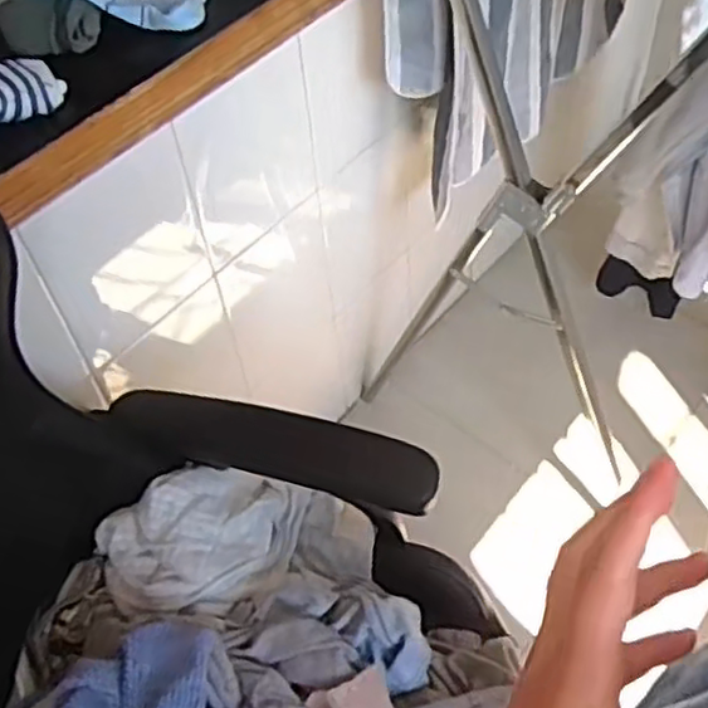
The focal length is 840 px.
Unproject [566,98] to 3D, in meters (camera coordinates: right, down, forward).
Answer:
(0.420, -0.505, 1.637)

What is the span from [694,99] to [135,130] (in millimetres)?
737

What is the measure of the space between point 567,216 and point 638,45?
1.229 feet

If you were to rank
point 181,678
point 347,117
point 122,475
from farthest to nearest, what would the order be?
1. point 347,117
2. point 122,475
3. point 181,678

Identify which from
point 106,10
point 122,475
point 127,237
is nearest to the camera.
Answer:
point 106,10

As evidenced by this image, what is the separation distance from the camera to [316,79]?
102.5cm

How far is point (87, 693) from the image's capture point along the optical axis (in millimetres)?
727

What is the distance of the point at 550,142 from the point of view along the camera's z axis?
165.3cm

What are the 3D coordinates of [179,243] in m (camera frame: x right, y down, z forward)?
(-0.340, -0.216, 1.610)

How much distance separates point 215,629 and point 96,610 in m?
0.140

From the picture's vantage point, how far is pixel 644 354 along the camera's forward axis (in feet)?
5.271

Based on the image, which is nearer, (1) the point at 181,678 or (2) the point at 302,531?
(1) the point at 181,678

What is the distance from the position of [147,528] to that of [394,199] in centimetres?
66.2

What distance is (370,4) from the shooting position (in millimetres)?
1000

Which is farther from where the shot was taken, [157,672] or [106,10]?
[106,10]

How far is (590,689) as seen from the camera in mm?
278

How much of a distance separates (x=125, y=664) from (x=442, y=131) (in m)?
0.778

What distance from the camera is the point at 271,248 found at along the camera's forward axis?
143.6 centimetres

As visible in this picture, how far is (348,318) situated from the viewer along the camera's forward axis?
1427mm

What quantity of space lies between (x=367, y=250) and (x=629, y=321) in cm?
58.1

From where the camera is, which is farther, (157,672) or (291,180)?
(291,180)

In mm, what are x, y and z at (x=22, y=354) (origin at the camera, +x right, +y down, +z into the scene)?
(-314, 0, 787)

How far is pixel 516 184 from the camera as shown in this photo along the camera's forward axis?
97.0 centimetres
